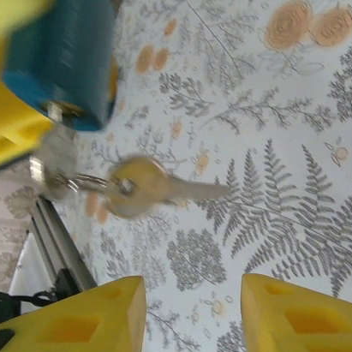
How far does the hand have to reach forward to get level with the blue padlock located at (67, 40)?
0.005 meters
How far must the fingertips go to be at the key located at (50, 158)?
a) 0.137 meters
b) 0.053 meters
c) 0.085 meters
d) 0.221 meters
b)
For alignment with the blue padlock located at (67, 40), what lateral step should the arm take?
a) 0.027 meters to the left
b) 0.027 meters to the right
a)
